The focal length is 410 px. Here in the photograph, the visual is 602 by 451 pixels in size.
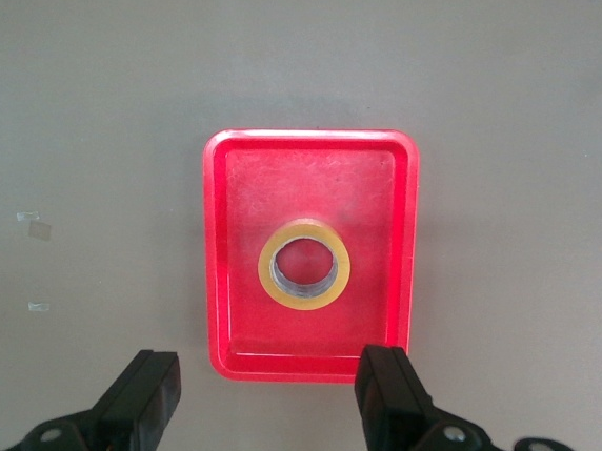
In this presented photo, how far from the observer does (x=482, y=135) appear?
516 mm

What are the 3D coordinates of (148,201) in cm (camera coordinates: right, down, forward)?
(-20.5, -3.3, 54.5)

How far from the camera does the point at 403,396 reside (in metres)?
0.14

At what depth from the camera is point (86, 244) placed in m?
0.56

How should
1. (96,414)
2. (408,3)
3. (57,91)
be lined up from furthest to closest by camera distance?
(57,91), (408,3), (96,414)

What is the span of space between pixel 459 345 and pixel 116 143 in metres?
0.54

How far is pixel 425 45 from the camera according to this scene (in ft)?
1.64

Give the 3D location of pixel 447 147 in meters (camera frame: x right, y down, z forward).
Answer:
(0.187, -0.099, 0.520)

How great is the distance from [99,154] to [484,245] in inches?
20.68

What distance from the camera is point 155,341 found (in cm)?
57.9

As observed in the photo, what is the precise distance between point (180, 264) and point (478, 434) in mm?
497

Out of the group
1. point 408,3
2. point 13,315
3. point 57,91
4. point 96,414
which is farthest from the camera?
point 13,315

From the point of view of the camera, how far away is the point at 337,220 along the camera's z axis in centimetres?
54.0

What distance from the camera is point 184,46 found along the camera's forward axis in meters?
0.51

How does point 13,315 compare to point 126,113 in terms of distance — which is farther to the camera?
point 13,315

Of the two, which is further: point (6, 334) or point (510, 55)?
point (6, 334)

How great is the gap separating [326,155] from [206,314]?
0.905 feet

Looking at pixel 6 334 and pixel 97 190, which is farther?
pixel 6 334

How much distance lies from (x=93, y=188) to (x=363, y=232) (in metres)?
0.37

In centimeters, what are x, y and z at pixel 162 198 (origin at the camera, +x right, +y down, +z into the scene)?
(-18.6, -3.7, 54.4)

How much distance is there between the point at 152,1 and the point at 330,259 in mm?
398

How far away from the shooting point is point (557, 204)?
1.728ft

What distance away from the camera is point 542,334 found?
0.56 meters
